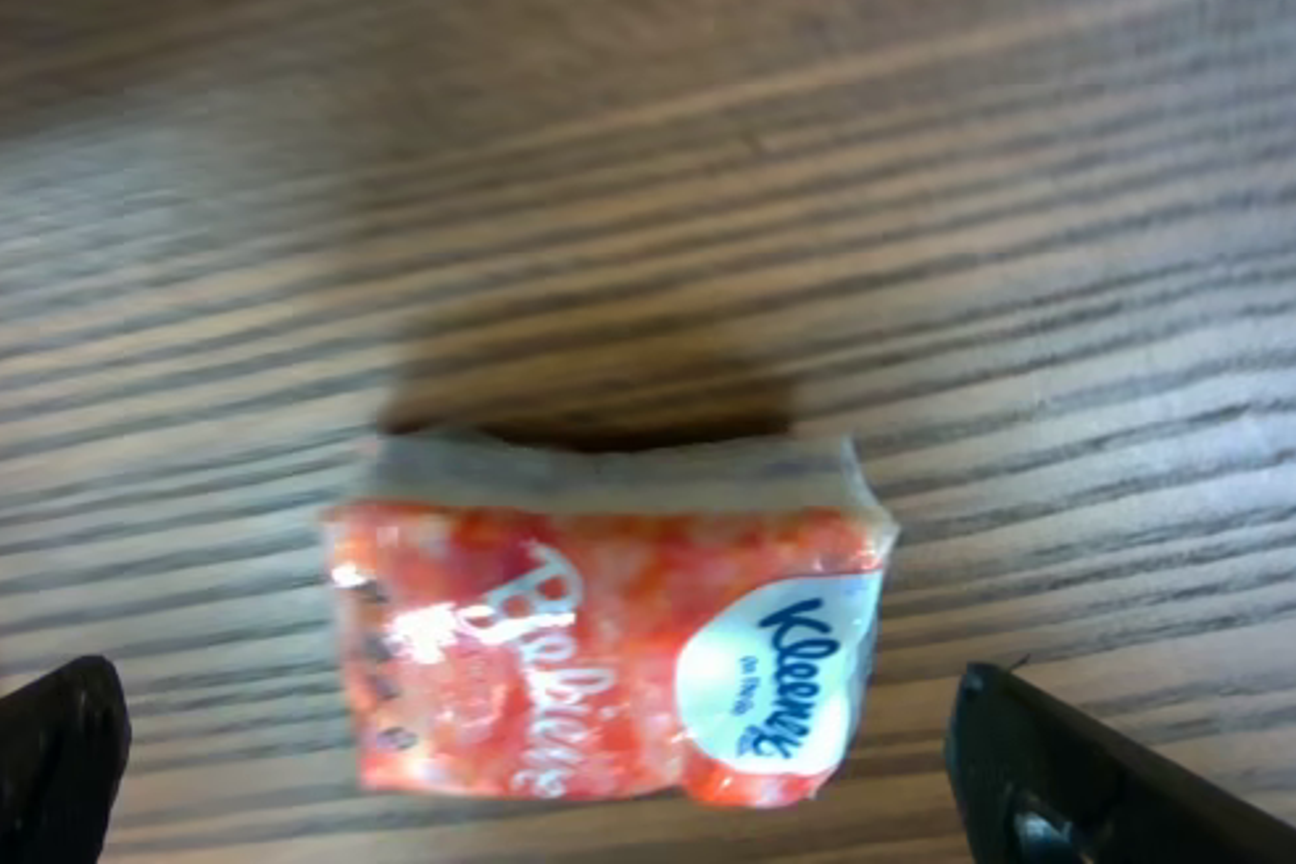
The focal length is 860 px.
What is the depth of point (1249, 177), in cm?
11.2
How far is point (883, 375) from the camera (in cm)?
12.6
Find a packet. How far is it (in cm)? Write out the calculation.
Location: (612, 604)
Opposite edges: (337, 618), (872, 622)
Size in pixels = √((872 − 337)² + (622 − 618)²) = 535 px
Physical size ≈ 6.9 cm
Distance from the camera = focal length × physical size ÷ size in pixels = 860 × 6.9 ÷ 535 = 11.1 cm
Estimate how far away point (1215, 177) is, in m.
0.11
